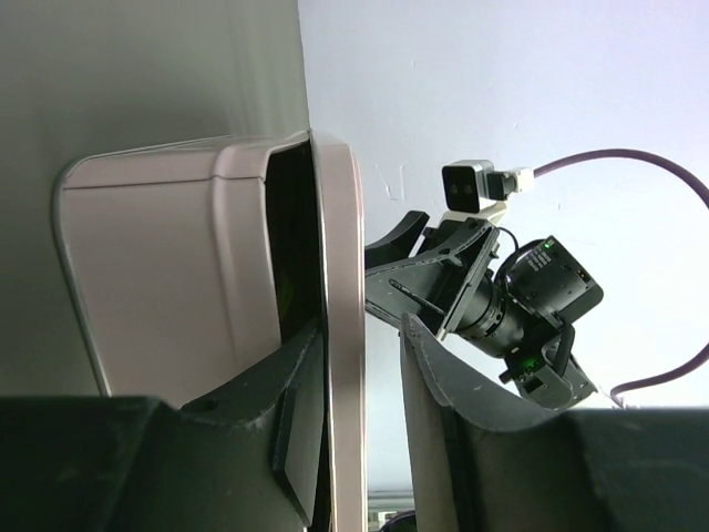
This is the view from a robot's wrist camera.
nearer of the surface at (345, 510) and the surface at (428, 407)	the surface at (428, 407)
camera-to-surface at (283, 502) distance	7 centimeters
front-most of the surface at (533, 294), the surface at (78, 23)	the surface at (78, 23)
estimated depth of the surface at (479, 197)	36 centimeters
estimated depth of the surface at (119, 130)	14 centimeters
